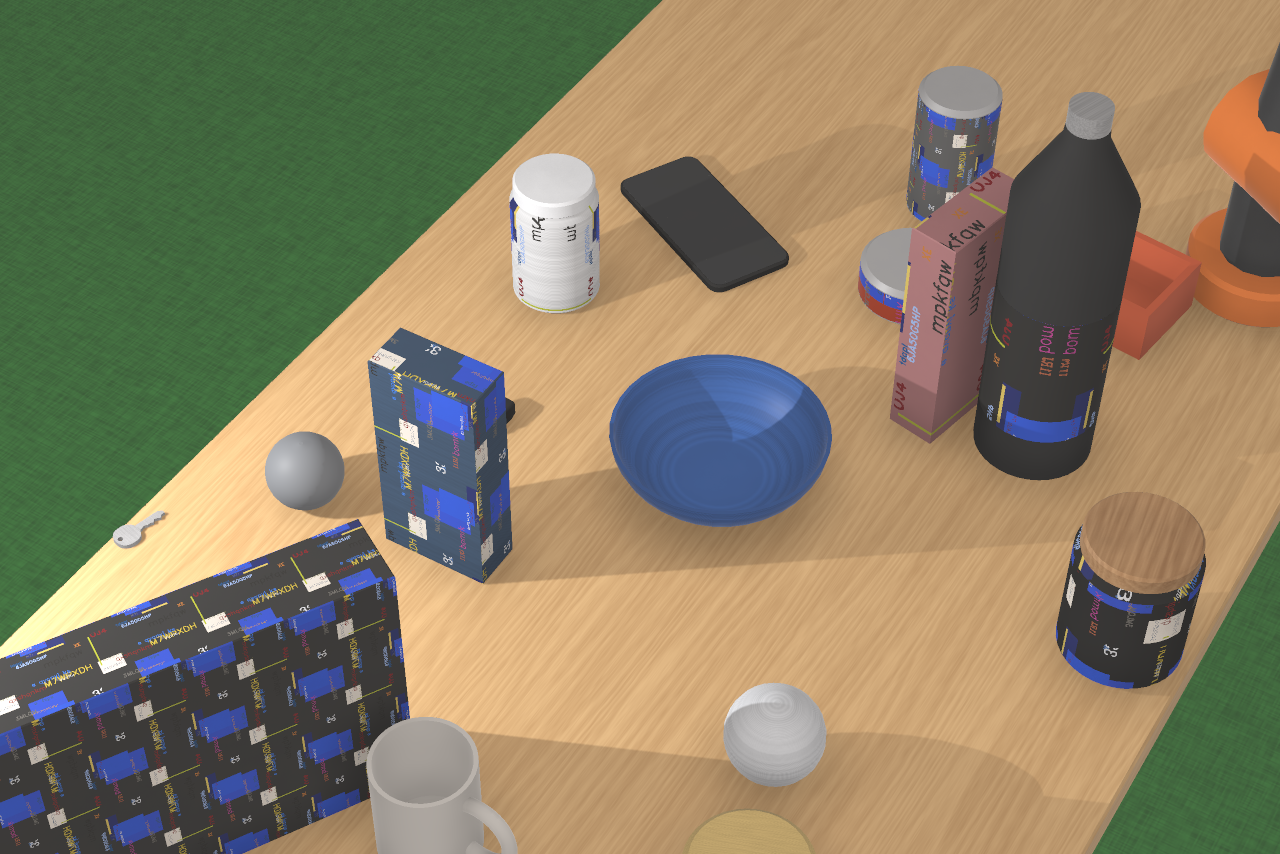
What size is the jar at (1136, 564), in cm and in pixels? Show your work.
True size ≈ 13.4 cm
Opposite edges: (1107, 685), (1154, 494)
Size in pixels = √((1154 − 1107)² + (685 − 494)²) = 197 px
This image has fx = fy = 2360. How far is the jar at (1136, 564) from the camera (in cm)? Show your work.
Distance from the camera = focal length × true size ÷ size in pixels = 2360 × 13.4 ÷ 197 = 160.5 cm
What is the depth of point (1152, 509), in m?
1.558
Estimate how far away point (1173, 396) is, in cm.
179.3
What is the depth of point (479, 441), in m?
1.561
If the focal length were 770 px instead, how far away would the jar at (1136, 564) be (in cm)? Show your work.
Distance from the camera = focal length × true size ÷ size in pixels = 770 × 13.4 ÷ 197 = 52.4 cm
